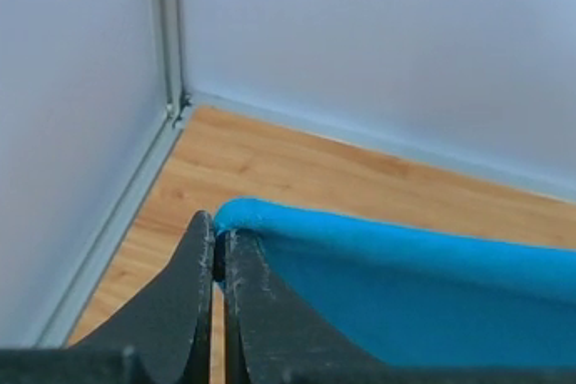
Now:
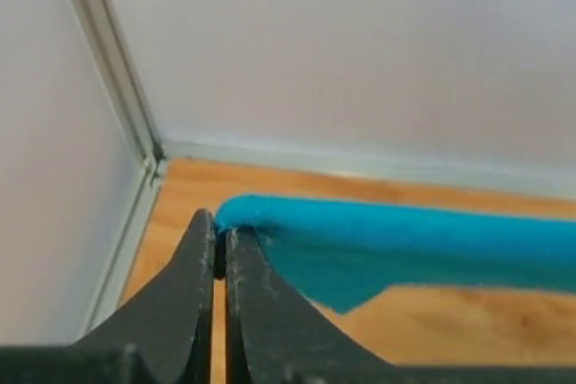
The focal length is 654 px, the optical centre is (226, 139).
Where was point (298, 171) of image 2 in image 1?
[314, 136]
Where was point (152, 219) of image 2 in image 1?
[172, 155]
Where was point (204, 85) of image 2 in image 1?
[244, 39]
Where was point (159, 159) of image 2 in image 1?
[184, 105]
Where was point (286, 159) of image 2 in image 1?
[304, 124]
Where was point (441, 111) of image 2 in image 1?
[460, 96]
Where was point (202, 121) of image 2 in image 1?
[233, 75]
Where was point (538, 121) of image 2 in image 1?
[546, 119]
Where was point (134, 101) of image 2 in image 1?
[173, 43]
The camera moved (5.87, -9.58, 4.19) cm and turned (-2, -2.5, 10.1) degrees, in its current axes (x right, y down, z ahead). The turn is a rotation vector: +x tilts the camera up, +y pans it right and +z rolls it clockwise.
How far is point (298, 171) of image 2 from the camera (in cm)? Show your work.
Same point in image 1: (314, 136)
Lens distortion: small
Corrected for the turn = (314, 136) rotated by (2, 2.5, -10.1) degrees = (339, 95)
Shift in y = 95 − 171 = -76 px
Pixels from centre = 95 − 139 = -44 px
Depth = (focal length × move down − pixels from centre × move ahead) ÷ shift = (654 × (-9.58) − (-44) × 4.19) ÷ (-76) = (-6265.32 − (-184.36)) ÷ (-76) = -6080.96 ÷ (-76) = 80.0 cm
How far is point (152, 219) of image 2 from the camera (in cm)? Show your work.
Same point in image 1: (172, 155)
Lens distortion: small
Corrected for the turn = (172, 155) rotated by (2, 2.5, -10.1) degrees = (202, 139)
Shift in y = 139 − 219 = -80 px
Pixels from centre = 139 − 139 = 0 px
Depth = (focal length × move down − pixels from centre × move ahead) ÷ shift = (654 × (-9.58) − 0 × 4.19) ÷ (-80) = (-6265.32 − 0) ÷ (-80) = -6265.32 ÷ (-80) = 78.3 cm
